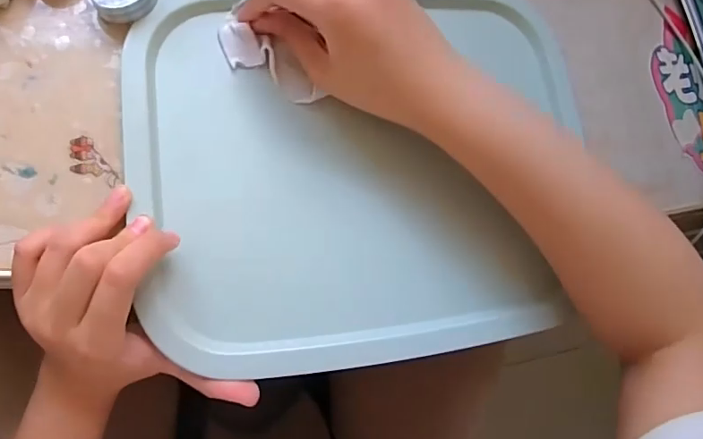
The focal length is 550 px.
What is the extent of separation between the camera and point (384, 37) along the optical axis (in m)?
0.273

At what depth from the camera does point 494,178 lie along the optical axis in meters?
0.303

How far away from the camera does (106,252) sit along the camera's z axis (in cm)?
23.9

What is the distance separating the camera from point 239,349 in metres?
0.289

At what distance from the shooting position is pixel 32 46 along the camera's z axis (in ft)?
0.927

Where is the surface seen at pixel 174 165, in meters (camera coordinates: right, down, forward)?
(-0.100, -0.031, 0.299)

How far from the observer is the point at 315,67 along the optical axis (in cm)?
30.5

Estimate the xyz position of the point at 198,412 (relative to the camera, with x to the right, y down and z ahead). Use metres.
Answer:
(-0.142, 0.197, 0.516)

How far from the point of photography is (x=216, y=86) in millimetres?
312

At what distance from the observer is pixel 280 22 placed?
31.1 centimetres

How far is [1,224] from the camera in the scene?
264 millimetres
